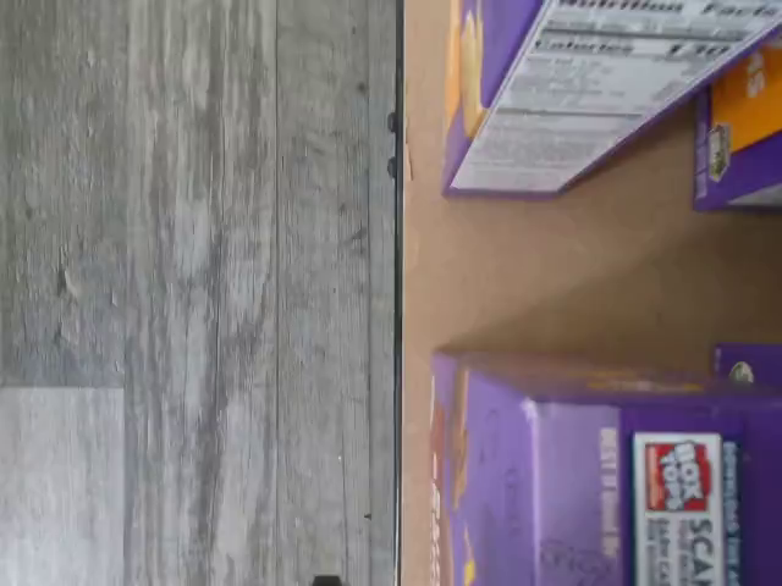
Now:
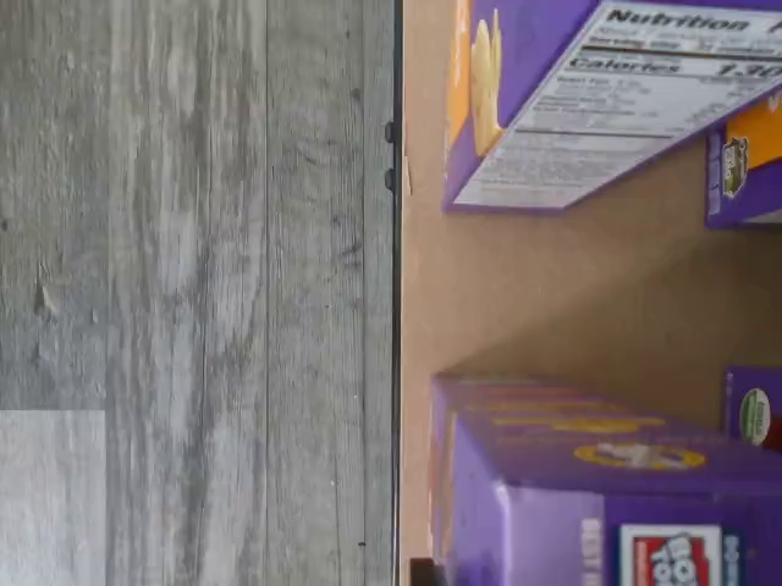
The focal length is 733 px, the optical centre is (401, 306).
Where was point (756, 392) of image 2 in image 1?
[742, 365]
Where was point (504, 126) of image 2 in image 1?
[486, 106]
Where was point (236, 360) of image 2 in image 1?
[248, 341]
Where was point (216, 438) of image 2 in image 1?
[229, 415]
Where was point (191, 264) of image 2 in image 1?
[205, 249]
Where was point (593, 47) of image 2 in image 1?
[553, 29]
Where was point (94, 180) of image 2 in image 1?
[114, 170]
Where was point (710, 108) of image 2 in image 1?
[670, 86]
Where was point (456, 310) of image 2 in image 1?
[454, 290]
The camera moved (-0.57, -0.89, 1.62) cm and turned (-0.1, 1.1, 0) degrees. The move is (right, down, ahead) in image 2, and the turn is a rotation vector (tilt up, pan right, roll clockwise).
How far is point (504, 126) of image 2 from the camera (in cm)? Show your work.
Same point in image 1: (486, 106)
Lens distortion: small
With the camera's turn undone = (486, 106) rotated by (0.1, -1.1, 0) degrees = (472, 105)
Shift in x = 472 - 504 = -32 px
Pixels from centre = 472 - 401 = 71 px
Depth = (focal length · move right - pixels from centre · move ahead) / shift = (733 · (-0.57) - 71 · 1.62) / (-32) = (-417.81 - 115.02) / (-32) = -532.83 / (-32) = 16.7 cm
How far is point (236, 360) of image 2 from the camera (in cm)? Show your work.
Same point in image 1: (248, 341)
Lens distortion: small
With the camera's turn undone = (248, 341) rotated by (0.1, -1.1, 0) degrees = (233, 340)
Shift in y = 340 - 360 = -20 px
Pixels from centre = 340 - 306 = 34 px
Depth = (focal length · move down - pixels from centre · move ahead) / shift = (733 · (-0.89) - 34 · 1.62) / (-20) = (-652.37 - 55.08) / (-20) = -707.45 / (-20) = 35.4 cm
